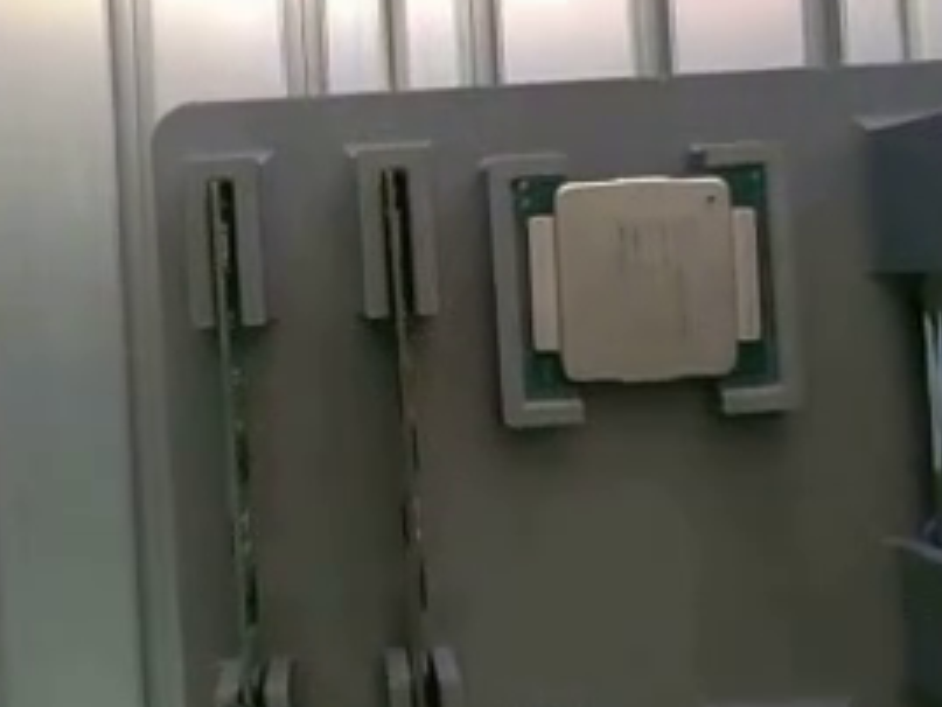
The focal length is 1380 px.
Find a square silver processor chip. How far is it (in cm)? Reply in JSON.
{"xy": [642, 246], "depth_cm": 29.5}
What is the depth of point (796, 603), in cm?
30.7
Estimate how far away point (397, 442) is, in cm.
30.6
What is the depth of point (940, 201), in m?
0.279
